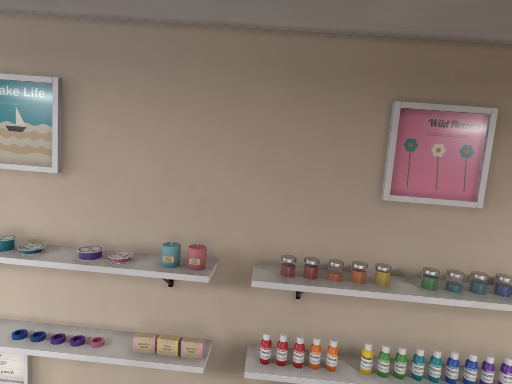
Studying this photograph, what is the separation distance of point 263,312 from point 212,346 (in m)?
0.228

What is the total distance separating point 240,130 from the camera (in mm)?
1192

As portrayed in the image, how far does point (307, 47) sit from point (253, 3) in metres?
0.266

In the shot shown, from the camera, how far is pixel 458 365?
3.705 ft

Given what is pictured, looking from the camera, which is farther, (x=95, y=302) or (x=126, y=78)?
(x=95, y=302)

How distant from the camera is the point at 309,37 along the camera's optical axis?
114.5cm

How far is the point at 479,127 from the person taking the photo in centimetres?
113.9

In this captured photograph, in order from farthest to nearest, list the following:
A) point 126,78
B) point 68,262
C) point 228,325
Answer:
1. point 228,325
2. point 126,78
3. point 68,262

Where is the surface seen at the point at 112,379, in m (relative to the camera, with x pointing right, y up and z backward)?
(-0.536, -0.700, -1.330)

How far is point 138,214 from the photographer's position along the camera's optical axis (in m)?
1.247

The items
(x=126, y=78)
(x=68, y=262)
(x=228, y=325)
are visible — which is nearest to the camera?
(x=68, y=262)

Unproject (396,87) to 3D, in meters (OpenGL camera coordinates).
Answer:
(0.453, 0.337, -1.149)

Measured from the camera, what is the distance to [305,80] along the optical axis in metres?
1.162

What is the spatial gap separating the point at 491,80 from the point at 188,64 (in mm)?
974

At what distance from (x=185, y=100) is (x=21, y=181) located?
2.139 feet

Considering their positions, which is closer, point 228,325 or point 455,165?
point 455,165

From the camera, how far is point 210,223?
123.7 cm

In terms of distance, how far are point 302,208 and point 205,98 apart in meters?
0.492

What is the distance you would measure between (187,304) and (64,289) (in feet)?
1.490

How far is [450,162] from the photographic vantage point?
115.7cm

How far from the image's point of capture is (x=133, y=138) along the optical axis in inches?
47.84

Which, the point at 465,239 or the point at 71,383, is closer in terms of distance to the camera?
the point at 465,239

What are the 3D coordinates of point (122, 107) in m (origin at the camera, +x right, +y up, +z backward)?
(-0.451, 0.286, -1.204)
